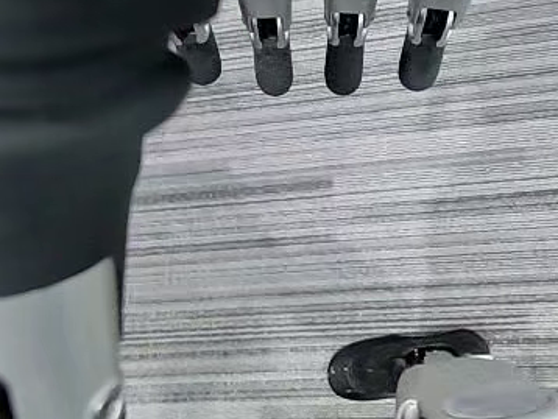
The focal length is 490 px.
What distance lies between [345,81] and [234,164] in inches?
17.90

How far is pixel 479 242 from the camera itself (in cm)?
56.0

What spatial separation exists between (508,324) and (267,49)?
0.50m

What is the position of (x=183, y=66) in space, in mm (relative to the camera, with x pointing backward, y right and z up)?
(-74, -14, 22)

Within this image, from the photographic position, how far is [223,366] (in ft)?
2.08

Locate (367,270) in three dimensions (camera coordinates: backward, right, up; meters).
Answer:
(-0.591, 0.106, -0.073)

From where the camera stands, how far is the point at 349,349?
0.58 m

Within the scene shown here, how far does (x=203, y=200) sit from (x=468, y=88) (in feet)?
1.18

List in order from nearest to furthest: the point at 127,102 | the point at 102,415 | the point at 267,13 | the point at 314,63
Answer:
the point at 127,102, the point at 102,415, the point at 267,13, the point at 314,63

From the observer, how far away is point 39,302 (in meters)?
0.07

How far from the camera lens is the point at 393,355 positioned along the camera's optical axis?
54.9 cm

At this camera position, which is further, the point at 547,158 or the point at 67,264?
the point at 547,158

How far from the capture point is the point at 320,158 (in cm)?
61.2

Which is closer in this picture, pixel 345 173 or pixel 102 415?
pixel 102 415

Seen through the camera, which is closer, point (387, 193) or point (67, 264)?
point (67, 264)

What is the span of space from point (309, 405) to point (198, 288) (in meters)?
0.20

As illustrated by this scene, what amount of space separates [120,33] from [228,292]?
0.59 meters

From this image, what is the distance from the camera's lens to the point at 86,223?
0.07 m

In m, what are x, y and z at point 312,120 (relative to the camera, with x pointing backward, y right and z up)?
(-0.618, 0.042, 0.114)

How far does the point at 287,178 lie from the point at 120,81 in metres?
0.56

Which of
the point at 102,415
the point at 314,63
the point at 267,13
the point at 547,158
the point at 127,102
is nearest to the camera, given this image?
the point at 127,102

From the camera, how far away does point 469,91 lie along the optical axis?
571 millimetres

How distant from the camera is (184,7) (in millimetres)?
68
